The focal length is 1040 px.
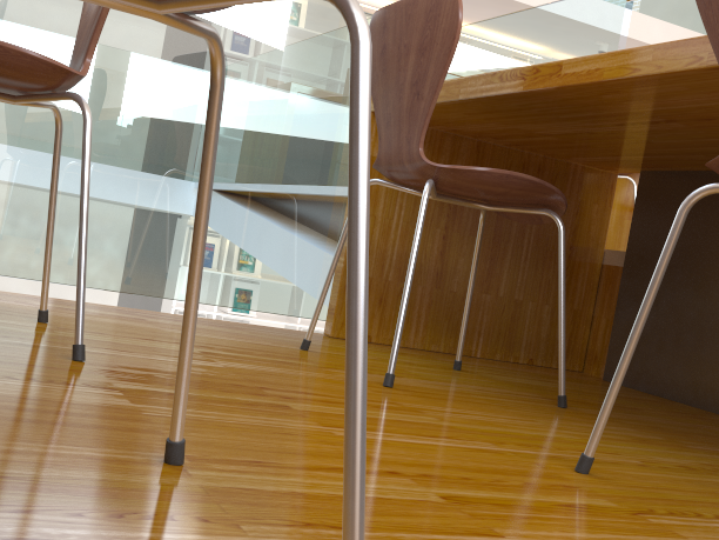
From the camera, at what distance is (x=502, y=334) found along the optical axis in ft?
8.97

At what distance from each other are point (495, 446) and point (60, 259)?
1.28m

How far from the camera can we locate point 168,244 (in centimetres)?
239

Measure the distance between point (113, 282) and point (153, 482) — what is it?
1547mm

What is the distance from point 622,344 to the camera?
266 cm

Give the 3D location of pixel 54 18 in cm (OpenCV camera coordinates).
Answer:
(-64, -53, 223)

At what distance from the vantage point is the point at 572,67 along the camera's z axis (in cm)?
176

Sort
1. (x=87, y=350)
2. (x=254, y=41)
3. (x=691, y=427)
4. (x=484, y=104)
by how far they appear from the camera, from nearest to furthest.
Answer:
(x=87, y=350), (x=691, y=427), (x=484, y=104), (x=254, y=41)

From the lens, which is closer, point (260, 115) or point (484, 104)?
point (484, 104)

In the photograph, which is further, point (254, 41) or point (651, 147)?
point (254, 41)

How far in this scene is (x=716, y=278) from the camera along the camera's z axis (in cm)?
239

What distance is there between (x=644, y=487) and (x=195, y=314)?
0.61 metres

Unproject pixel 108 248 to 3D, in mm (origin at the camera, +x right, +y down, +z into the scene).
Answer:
(-553, -47, 2331)

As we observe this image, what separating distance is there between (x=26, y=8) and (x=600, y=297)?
1.61 meters

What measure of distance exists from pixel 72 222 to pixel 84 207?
0.86 m

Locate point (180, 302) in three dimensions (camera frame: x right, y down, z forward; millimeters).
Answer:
(-1472, 271, 8661)

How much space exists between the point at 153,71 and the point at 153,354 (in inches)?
35.7

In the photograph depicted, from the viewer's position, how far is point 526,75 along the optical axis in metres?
1.89

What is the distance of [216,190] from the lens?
243cm

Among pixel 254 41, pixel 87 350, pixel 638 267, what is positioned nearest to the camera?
pixel 87 350

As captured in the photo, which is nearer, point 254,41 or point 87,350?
point 87,350

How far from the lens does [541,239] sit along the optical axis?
2758mm

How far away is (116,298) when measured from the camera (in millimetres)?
12285
